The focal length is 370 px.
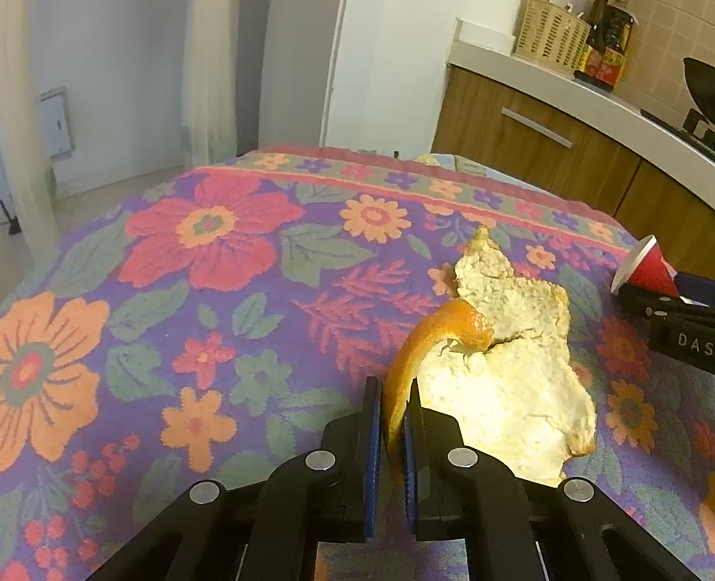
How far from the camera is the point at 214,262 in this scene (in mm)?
215

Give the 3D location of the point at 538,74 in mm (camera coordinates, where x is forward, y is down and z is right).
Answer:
(465, -345, 277)

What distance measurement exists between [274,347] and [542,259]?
197mm

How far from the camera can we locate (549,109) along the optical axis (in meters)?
0.482

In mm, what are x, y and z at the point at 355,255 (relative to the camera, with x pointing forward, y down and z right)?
(230, -22, -1)

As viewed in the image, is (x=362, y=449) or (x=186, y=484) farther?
(x=186, y=484)

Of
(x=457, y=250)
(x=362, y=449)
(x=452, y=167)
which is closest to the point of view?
(x=362, y=449)

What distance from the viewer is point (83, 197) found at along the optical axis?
1.551 meters

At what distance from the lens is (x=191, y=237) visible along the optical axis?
23.1 centimetres

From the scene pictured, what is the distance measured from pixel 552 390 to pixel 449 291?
90 millimetres

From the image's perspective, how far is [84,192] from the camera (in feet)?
5.186

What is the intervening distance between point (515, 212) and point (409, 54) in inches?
17.25

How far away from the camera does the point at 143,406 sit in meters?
0.143

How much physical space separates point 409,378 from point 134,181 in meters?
2.073

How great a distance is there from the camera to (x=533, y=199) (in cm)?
31.9

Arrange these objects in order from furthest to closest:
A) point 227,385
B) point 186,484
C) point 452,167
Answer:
point 452,167, point 227,385, point 186,484

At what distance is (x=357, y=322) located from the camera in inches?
7.54

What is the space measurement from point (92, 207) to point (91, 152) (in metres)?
0.291

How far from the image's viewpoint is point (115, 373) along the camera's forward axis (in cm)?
15.2

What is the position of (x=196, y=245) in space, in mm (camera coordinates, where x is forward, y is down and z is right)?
(225, -29, -105)

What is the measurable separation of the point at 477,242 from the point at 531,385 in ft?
0.293

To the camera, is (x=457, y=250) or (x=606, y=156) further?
(x=606, y=156)

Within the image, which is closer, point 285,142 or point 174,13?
point 285,142
